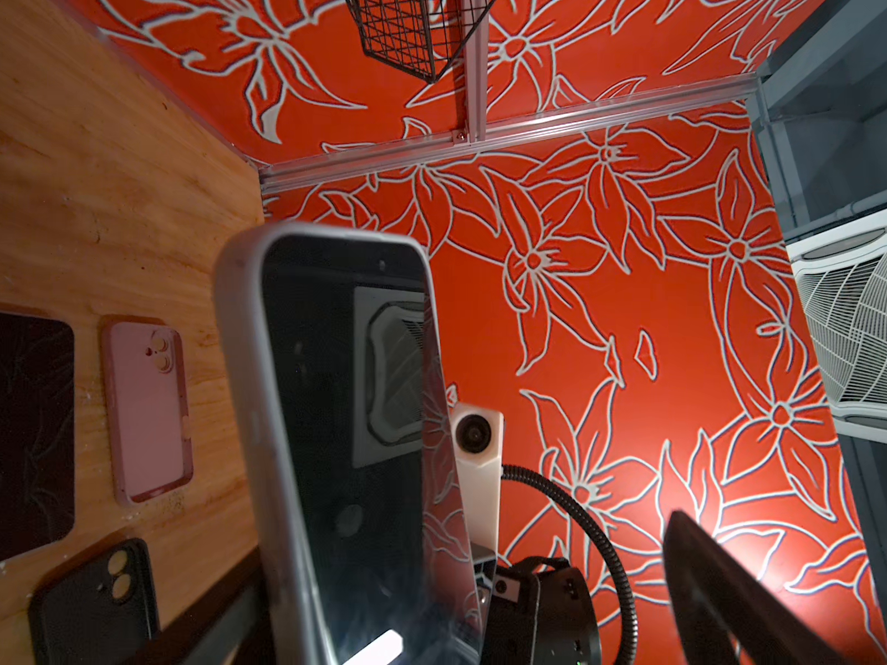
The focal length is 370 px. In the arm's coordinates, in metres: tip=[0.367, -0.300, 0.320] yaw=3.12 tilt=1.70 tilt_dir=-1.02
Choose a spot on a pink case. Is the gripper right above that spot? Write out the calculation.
Pink case: at (147, 409)
Spot straight below the gripper: left of the image
Error right in the image: about -0.079 m, after correcting for the viewing angle (in raw pixels, the point is right of the landing spot)
Error up in the image: about 0.255 m
Image right, in the arm's axes = (cos(yaw), sin(yaw)) = (cos(3.12), sin(3.12)) = (-1.000, 0.022)
Image up, in the arm's axes = (-sin(yaw), cos(yaw)) = (-0.022, -1.000)
Move = error right * image right + error up * image up = -0.079 * (-1.000, 0.022) + 0.255 * (-0.022, -1.000) = (0.073, -0.257) m
Target = tip + move = (0.367, -0.300) + (0.073, -0.257) = (0.440, -0.557) m
Length of the move = sqrt(0.073^2 + (-0.257)^2) = 0.267 m
Lined up (within 0.02 m)? 0.267 >= 0.02, so no
